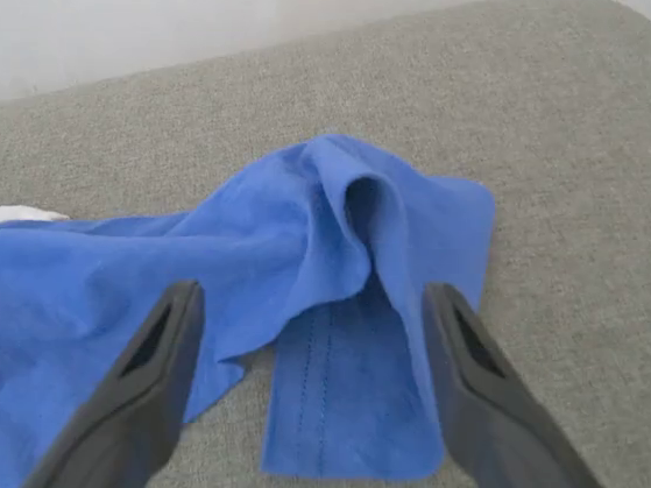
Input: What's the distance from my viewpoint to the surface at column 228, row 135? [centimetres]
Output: 32.1
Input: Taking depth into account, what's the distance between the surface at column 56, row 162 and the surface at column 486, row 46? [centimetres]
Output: 26.5
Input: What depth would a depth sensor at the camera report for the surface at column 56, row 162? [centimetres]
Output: 32.5
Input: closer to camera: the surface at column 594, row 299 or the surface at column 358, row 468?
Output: surface at column 358, row 468
